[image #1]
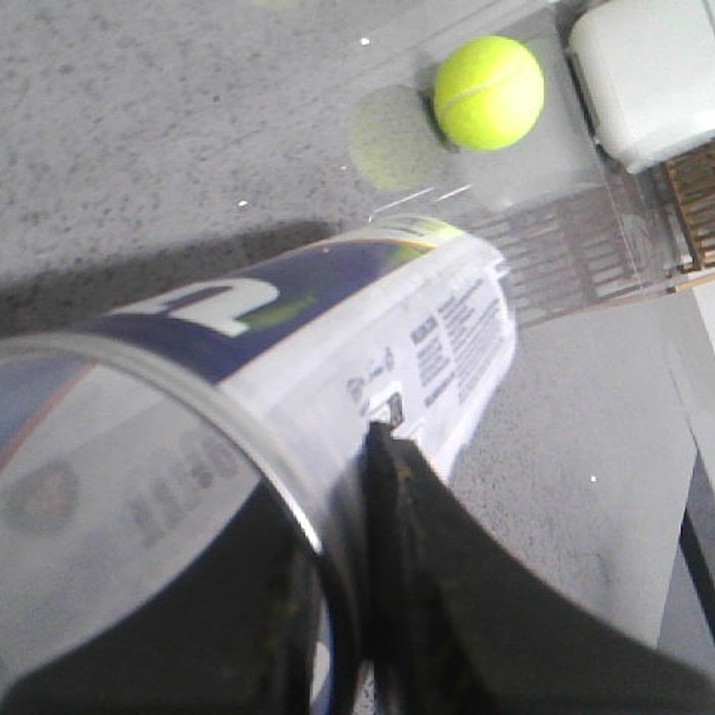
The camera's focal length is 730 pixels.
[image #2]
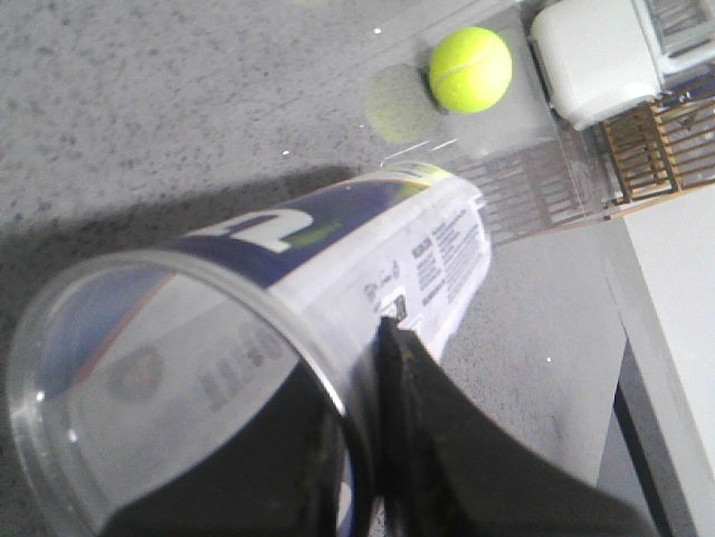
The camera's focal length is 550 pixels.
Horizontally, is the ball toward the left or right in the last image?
Right

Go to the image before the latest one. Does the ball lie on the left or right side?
Right

